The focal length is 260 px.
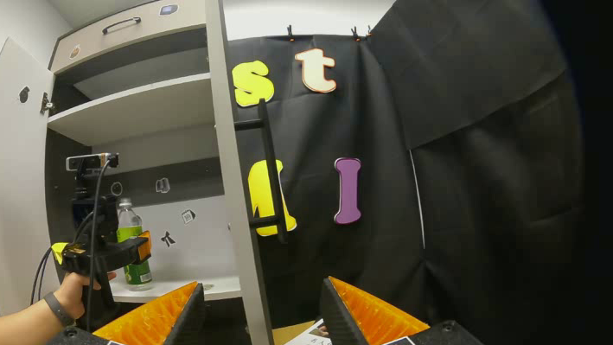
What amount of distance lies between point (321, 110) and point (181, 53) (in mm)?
604

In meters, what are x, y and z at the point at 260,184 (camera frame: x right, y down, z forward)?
(-0.159, 0.048, 0.908)

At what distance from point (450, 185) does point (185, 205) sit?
96.1 cm

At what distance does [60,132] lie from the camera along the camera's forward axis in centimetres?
43.8

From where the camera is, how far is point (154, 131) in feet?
2.151

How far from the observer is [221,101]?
0.391 m

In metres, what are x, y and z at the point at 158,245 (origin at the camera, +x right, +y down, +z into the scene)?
(-0.408, 0.229, 0.623)

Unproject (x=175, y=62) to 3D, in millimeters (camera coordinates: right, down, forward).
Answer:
(-329, -349, 580)

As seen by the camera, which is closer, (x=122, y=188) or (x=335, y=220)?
(x=122, y=188)

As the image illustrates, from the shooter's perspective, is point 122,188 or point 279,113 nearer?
point 122,188

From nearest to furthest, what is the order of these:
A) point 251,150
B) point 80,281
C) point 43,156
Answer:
point 80,281 < point 43,156 < point 251,150

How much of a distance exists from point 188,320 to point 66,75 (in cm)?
75.4

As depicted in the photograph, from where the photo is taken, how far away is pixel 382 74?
1136 mm

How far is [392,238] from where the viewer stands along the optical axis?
3.395 ft

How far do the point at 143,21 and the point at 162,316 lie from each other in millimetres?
695

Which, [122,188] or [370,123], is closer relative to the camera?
[122,188]

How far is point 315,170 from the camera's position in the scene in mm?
986

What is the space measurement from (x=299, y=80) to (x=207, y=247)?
0.809 meters

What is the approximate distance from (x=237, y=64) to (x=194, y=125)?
1.511 feet

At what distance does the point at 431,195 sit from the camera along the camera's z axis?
3.332 feet

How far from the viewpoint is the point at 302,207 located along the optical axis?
3.119ft

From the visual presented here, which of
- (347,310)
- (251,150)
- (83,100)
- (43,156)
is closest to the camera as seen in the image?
(347,310)

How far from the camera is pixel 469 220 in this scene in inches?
33.25
